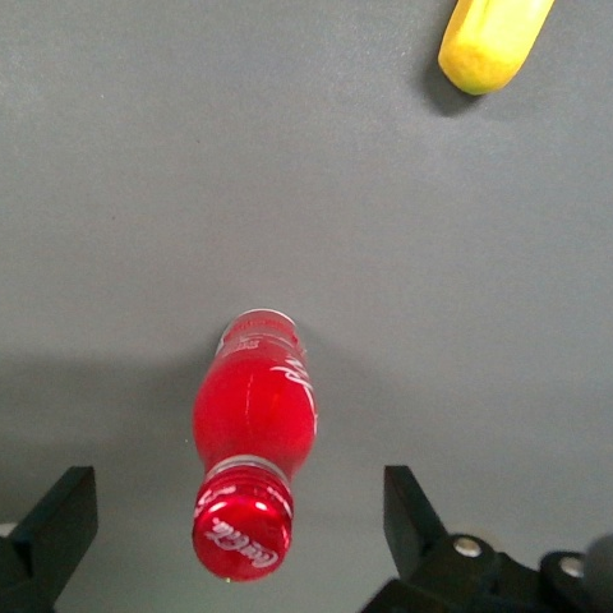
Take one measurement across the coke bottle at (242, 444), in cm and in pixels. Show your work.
True span ≈ 4.2 cm
Endpoints: (196, 444), (310, 445)
Apparent span = √((310 − 196)² + (445 − 444)²) = 114 px
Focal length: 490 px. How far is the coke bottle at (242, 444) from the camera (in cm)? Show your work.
Distance from the camera = focal length × true span ÷ apparent span = 490 × 4.2 ÷ 114 = 18.1 cm
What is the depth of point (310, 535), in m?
0.337
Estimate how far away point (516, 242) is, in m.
0.302
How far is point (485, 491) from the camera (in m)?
0.332
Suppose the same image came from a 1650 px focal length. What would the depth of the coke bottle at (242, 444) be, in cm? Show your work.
Distance from the camera = focal length × true span ÷ apparent span = 1650 × 4.2 ÷ 114 = 60.8 cm
